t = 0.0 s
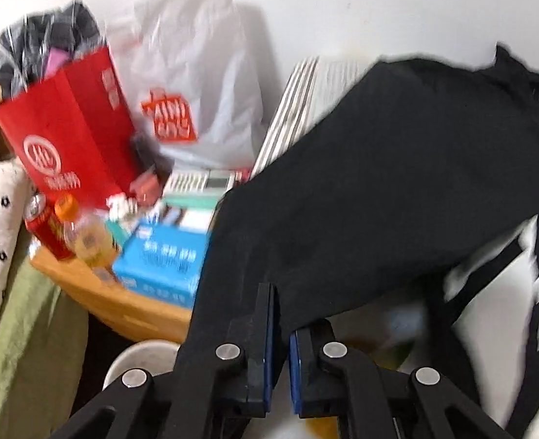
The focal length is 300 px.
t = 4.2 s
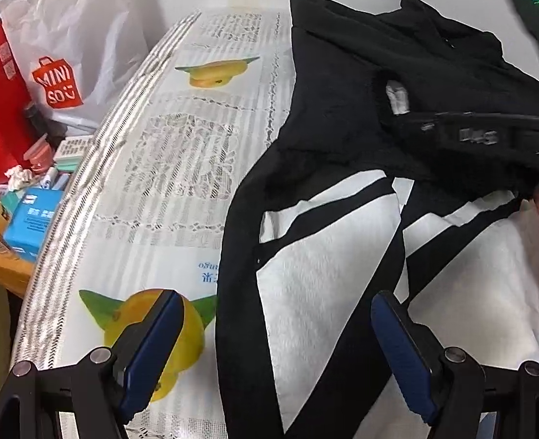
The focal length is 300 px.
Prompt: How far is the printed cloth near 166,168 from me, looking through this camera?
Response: 19.7cm

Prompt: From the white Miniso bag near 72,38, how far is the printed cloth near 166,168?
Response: 31.5cm

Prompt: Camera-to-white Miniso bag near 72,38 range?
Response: 29.5cm

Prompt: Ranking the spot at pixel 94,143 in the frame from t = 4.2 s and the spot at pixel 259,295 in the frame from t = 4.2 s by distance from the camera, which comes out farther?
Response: the spot at pixel 94,143 in the frame from t = 4.2 s

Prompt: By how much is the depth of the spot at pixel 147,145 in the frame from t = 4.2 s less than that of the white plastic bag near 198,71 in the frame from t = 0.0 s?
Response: 18.1cm

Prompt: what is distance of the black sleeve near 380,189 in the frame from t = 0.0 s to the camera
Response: 20.5cm

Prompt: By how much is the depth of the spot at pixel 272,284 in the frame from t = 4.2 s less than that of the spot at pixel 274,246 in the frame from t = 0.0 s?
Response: 7.1cm

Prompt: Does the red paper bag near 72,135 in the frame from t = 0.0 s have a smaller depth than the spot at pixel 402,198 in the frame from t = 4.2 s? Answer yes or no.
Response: no

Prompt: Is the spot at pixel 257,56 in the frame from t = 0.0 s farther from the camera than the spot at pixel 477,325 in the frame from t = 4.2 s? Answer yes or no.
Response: yes

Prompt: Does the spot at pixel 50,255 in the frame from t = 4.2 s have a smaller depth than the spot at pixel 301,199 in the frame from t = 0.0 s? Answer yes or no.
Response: yes

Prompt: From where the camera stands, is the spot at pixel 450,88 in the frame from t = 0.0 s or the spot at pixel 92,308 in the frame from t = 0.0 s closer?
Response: the spot at pixel 450,88 in the frame from t = 0.0 s

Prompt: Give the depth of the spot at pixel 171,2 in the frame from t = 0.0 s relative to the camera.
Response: 31.1cm

